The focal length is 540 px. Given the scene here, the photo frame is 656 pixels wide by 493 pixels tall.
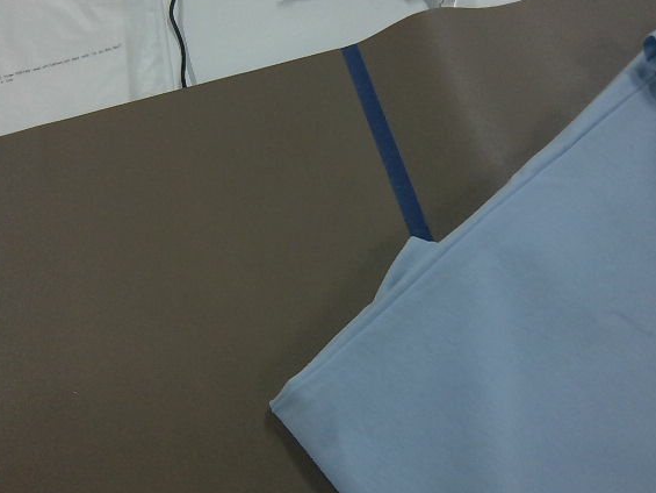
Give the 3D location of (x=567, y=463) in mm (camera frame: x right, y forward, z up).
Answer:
(101, 229, -91)

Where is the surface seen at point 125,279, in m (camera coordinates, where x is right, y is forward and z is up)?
(-0.106, 0.282, -0.017)

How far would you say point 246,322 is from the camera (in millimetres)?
267

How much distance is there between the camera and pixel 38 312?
0.913ft

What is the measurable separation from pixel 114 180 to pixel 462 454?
233 mm

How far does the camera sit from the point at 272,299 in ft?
0.890

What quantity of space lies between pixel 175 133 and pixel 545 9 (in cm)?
23.8

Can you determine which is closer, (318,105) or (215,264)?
(215,264)

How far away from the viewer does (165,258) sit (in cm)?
28.5

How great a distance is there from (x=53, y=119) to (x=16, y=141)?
146 mm

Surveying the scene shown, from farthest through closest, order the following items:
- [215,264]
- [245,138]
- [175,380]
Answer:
[245,138] → [215,264] → [175,380]

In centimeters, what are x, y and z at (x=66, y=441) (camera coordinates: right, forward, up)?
(-12.2, 25.0, -9.1)

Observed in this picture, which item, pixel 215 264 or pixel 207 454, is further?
pixel 215 264

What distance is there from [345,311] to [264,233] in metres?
0.061

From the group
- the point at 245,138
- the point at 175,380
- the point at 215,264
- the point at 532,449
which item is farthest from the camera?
the point at 245,138

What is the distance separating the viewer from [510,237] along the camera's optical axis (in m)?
0.273

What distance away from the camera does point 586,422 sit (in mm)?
235

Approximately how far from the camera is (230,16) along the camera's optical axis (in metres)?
0.495

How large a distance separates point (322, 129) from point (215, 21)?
0.251 meters

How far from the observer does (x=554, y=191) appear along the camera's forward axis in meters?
0.282

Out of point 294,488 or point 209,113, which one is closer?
point 294,488

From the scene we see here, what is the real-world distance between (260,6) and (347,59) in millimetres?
214

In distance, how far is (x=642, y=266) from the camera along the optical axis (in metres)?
0.262
